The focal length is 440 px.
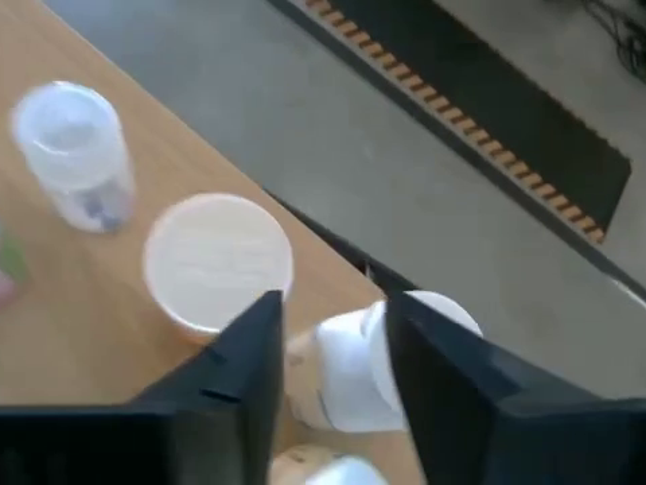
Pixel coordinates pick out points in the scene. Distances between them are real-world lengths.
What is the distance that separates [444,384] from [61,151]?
13.4 cm

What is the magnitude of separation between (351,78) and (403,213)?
547 mm

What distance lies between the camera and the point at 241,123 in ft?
4.62

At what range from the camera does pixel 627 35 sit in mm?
2201

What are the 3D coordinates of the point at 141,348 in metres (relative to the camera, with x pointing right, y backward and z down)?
(-0.076, -0.180, 0.044)

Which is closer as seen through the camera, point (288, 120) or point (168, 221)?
point (168, 221)

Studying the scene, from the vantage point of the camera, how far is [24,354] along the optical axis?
166 millimetres

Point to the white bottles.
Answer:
[349,380]

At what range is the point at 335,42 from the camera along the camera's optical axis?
164.9 cm

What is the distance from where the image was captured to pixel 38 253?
18.0 cm

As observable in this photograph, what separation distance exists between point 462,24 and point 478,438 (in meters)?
2.13

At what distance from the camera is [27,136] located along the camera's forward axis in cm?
13.7

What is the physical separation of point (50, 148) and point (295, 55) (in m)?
1.58

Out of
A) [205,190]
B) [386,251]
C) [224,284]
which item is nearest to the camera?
[224,284]

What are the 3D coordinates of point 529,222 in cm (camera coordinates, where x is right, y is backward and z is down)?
(74.4, -161.4, -7.0)

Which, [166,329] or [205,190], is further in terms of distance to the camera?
[205,190]

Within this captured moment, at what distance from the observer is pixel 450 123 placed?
166.6cm

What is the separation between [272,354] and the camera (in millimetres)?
81
